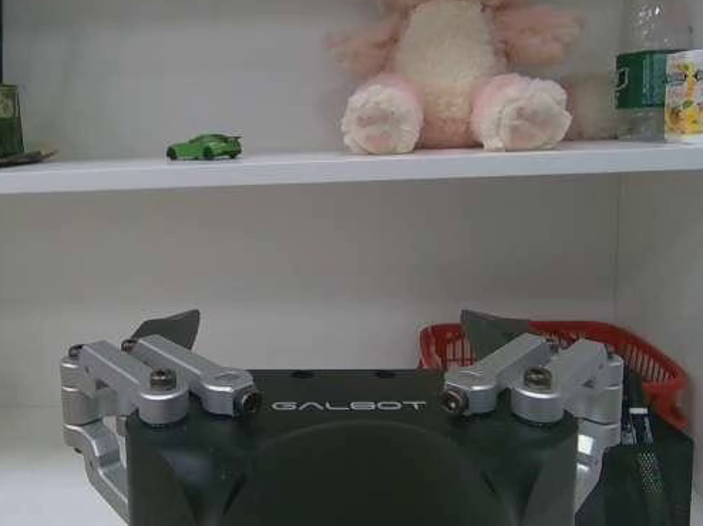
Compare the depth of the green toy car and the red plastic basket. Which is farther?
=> I'd go with the red plastic basket.
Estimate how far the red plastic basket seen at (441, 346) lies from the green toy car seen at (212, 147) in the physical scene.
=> Close to 39.1 cm.
